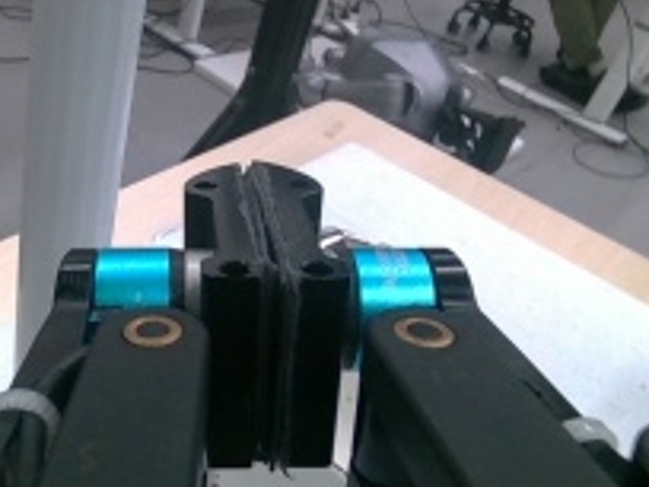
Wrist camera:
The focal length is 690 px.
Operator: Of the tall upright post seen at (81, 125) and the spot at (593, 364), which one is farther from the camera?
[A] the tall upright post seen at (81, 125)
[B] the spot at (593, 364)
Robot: [B] the spot at (593, 364)
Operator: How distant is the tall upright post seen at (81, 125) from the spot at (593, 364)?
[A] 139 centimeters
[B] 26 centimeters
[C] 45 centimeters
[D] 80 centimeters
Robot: [C] 45 centimeters
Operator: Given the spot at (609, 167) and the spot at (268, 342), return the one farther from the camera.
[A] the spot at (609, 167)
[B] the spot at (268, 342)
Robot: [A] the spot at (609, 167)
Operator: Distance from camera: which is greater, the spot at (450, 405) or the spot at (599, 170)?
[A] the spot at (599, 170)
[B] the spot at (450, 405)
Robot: [A] the spot at (599, 170)
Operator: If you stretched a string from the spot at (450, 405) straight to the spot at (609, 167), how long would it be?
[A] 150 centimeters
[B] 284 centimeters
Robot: [B] 284 centimeters
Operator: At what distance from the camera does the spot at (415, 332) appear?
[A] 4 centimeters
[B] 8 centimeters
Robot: [B] 8 centimeters
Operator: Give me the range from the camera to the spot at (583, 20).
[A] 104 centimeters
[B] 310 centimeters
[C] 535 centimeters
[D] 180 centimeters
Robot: [B] 310 centimeters
